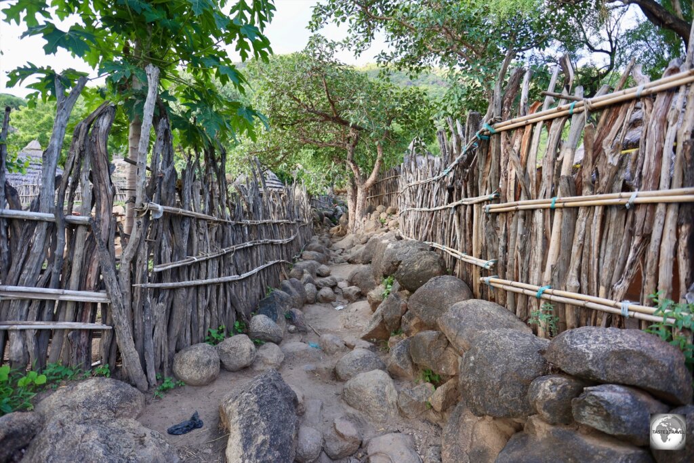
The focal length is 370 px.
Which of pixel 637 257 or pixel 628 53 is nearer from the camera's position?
pixel 637 257

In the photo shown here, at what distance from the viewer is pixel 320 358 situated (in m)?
4.29

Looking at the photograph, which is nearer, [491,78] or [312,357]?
[312,357]

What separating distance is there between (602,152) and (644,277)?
33.0 inches

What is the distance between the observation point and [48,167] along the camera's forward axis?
9.26 feet

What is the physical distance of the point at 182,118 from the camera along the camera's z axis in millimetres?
3475

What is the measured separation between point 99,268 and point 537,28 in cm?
743

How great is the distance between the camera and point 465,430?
104 inches

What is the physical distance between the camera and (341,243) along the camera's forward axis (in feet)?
38.9

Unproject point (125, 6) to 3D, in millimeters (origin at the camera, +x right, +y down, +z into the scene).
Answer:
(-1700, -1728, 2814)

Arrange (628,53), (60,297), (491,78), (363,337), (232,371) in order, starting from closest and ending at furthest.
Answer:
(60,297) < (232,371) < (363,337) < (491,78) < (628,53)

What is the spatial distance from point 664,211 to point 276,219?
5.59m

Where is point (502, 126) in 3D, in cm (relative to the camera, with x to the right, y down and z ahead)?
(136, -92, 320)

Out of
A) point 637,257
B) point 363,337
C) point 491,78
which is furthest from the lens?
point 491,78

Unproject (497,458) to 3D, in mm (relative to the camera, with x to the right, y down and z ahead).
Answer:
(878, 1322, 2133)

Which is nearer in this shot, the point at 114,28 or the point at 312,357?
the point at 114,28

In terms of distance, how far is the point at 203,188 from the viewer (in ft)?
13.4

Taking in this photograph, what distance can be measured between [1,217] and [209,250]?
1.67 metres

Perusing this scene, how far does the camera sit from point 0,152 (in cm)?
272

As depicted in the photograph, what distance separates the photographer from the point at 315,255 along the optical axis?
8.98 metres

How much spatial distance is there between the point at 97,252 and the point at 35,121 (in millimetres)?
23705

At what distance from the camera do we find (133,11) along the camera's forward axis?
2.97m

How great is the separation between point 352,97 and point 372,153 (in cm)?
257
